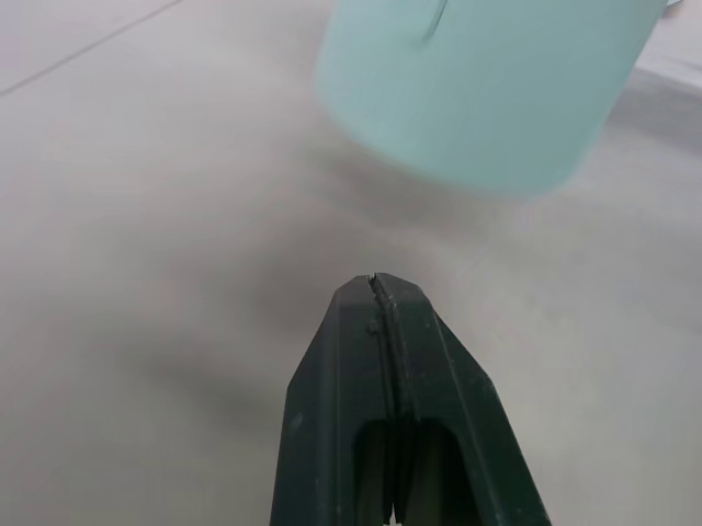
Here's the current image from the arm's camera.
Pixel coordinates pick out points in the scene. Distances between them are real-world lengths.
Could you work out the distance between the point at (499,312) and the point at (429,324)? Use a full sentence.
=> In the real scene, the point at (499,312) and the point at (429,324) are separated by 10.0 cm, point to point.
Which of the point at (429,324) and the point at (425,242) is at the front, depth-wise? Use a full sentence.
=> Of the point at (429,324) and the point at (425,242), nearest the camera position is the point at (429,324).
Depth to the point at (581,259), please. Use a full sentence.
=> The point at (581,259) appears at a camera distance of 18.2 cm.
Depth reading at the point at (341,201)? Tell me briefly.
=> The depth of the point at (341,201) is 18.2 cm.
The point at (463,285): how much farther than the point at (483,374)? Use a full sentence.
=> Relative to the camera, the point at (463,285) is deeper than the point at (483,374) by 10.1 cm.
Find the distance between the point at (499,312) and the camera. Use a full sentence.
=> In camera coordinates, the point at (499,312) has a depth of 16.0 cm.
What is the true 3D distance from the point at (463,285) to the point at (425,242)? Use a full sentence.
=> Going straight from the point at (463,285) to the point at (425,242) covers 2.4 cm.
